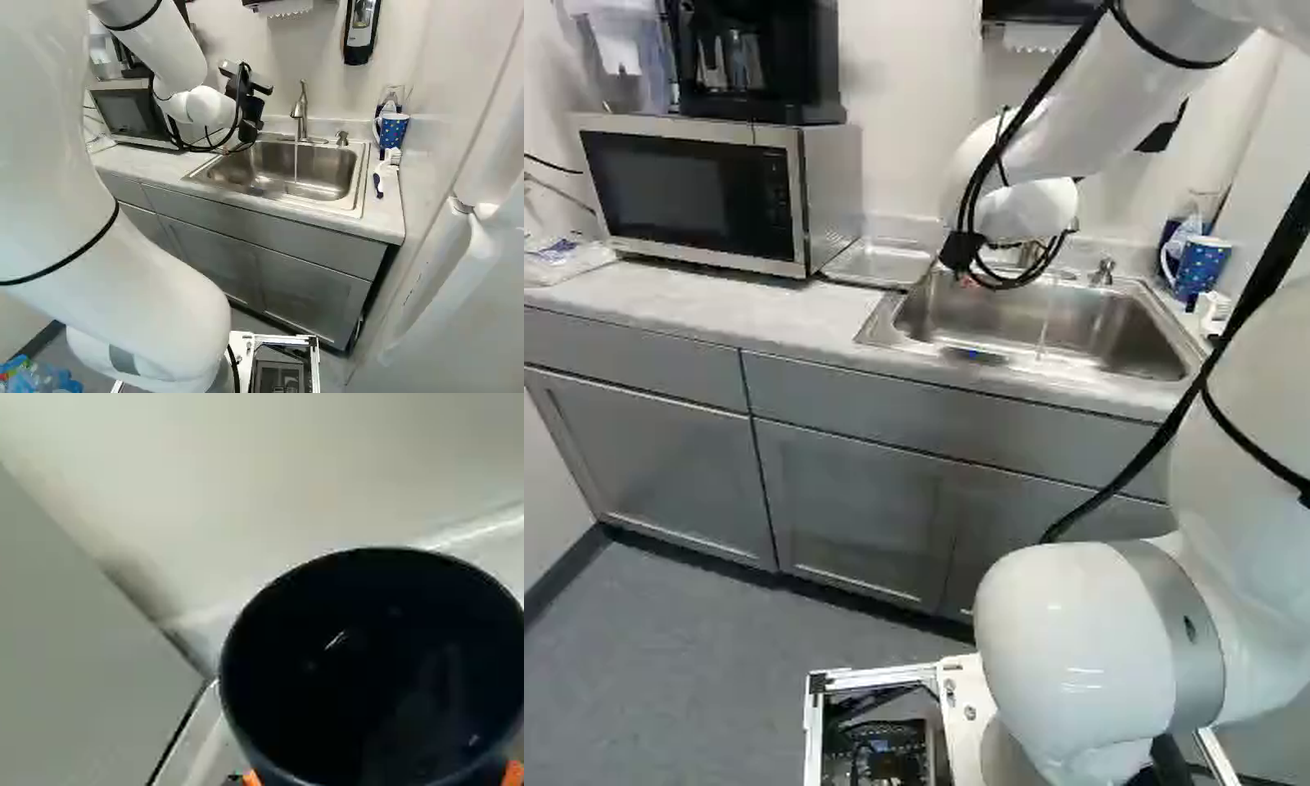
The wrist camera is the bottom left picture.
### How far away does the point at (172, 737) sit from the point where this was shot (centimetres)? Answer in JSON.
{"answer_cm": 50.5}

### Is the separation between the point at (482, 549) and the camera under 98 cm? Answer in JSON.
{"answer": true}

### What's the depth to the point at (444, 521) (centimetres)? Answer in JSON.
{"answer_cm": 42.0}

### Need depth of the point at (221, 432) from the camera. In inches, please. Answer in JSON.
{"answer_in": 18.0}

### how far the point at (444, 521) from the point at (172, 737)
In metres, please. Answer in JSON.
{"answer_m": 0.369}

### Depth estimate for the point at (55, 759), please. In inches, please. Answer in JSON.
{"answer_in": 16.0}

